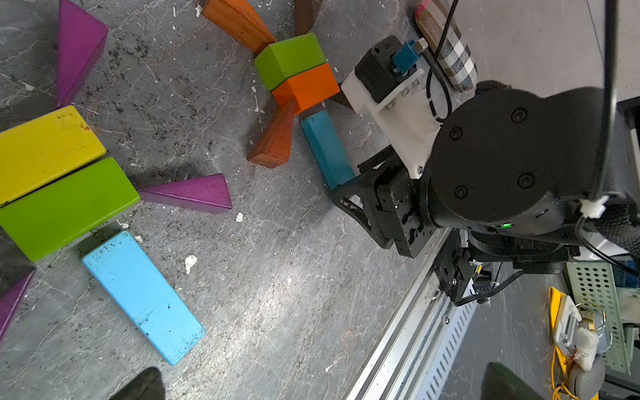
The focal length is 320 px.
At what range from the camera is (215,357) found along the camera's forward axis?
0.787 feet

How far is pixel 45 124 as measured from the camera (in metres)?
0.174

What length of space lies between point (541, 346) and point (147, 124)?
769 mm

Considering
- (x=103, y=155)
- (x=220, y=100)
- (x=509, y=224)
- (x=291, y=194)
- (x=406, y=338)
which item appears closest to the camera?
(x=509, y=224)

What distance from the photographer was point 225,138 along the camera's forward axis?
27.2cm

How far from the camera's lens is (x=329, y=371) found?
0.998ft

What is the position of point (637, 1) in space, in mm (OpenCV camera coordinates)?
(479, -280, 484)

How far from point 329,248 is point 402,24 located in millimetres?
346

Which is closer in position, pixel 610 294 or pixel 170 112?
pixel 170 112

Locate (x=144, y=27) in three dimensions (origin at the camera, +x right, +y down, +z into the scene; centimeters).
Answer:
(-13.2, -12.1, 24.3)

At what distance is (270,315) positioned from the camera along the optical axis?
10.76 inches

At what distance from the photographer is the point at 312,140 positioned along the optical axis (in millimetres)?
323

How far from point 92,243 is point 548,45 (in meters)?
0.723

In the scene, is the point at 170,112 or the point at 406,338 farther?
the point at 406,338

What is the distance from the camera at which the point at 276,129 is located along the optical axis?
27.4 centimetres

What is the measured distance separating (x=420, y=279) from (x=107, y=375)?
1.129 feet

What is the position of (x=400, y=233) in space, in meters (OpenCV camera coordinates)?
(0.062, 0.024, 0.245)

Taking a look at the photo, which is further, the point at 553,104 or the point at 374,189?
the point at 374,189

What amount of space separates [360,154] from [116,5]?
9.97 inches

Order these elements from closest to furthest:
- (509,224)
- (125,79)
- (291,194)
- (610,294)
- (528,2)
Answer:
(509,224)
(125,79)
(291,194)
(528,2)
(610,294)

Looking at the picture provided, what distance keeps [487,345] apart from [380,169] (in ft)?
1.333

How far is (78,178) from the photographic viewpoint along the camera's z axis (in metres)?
0.180

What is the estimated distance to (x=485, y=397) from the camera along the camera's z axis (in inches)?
3.61
